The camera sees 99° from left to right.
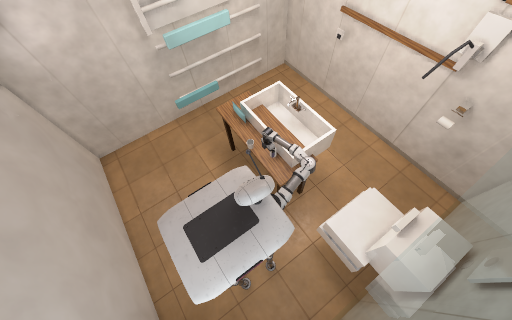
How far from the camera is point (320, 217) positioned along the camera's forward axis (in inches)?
92.12

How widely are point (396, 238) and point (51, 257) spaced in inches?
80.62

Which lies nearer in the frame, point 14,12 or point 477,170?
point 14,12

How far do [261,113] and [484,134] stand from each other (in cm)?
190.2

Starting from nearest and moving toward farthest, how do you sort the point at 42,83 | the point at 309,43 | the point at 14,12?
the point at 14,12 < the point at 42,83 < the point at 309,43

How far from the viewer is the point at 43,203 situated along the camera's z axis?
1.49m

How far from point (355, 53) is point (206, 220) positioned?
2.47 metres

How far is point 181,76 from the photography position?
274.4 centimetres

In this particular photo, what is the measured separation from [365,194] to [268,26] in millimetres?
2507

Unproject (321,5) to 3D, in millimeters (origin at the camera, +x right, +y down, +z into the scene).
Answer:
(744, -1756, 2492)

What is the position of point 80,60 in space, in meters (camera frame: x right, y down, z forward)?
(-1.628, -0.923, 2.034)

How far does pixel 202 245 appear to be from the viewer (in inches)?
35.98

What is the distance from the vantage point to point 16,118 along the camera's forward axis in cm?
175.8

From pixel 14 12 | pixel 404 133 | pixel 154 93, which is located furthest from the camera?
pixel 154 93

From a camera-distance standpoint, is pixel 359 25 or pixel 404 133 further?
pixel 404 133

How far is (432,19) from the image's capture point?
172.5cm

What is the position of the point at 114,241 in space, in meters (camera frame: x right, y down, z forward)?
(-1.315, 0.757, 2.038)

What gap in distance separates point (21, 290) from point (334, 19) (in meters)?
3.27

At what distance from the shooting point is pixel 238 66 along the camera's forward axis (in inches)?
124.21

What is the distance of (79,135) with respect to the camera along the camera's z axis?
8.269 feet

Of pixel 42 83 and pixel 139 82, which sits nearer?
pixel 42 83

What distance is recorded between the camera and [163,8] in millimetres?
2089

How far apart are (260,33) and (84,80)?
2146 millimetres
